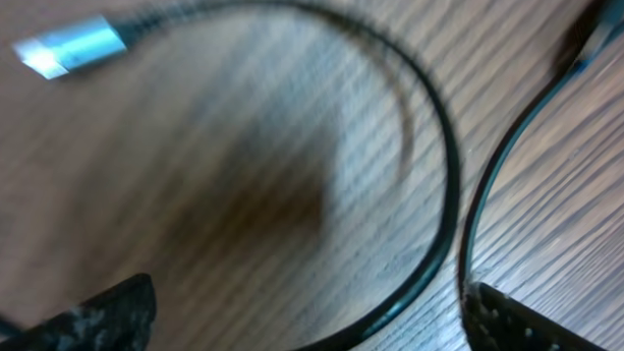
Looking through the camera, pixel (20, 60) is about 119 millimetres away.
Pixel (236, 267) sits 132 millimetres from the camera.
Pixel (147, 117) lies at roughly 124 millimetres from the camera.
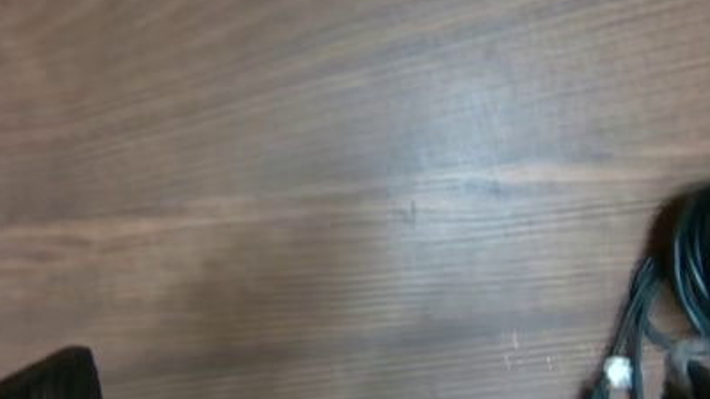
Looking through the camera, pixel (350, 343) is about 278 millimetres away.
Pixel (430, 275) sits 279 millimetres from the camera.
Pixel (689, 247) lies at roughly 253 millimetres from the camera.
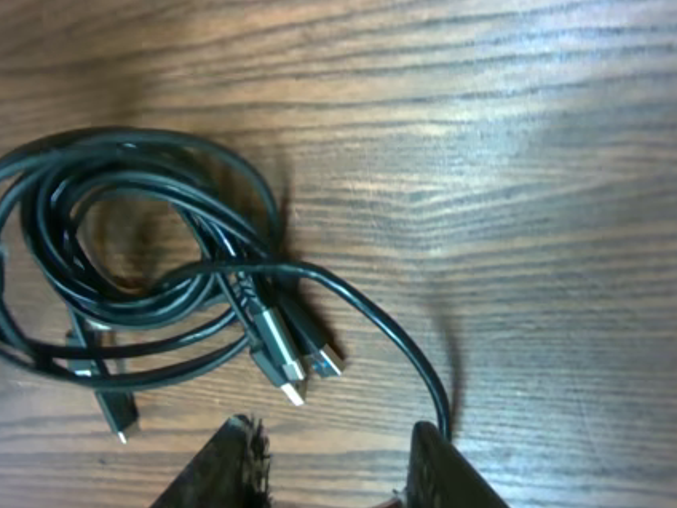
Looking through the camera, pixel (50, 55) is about 223 millimetres away.
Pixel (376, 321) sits 177 millimetres from the camera.
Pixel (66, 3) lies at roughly 214 millimetres from the camera.
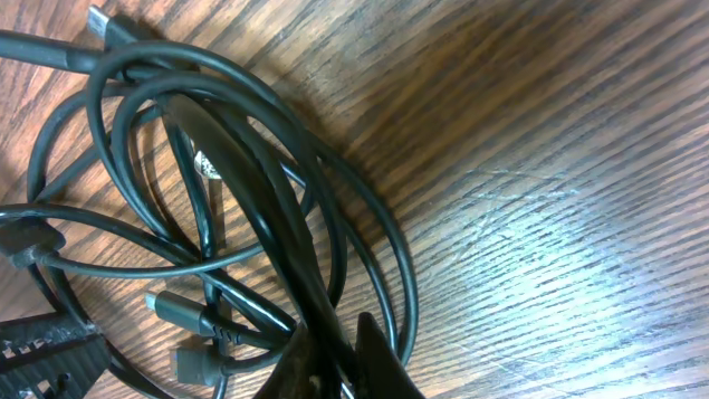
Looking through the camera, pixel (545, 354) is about 113 millimetres away.
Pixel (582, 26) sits 74 millimetres from the camera.
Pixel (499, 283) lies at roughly 106 millimetres from the camera.
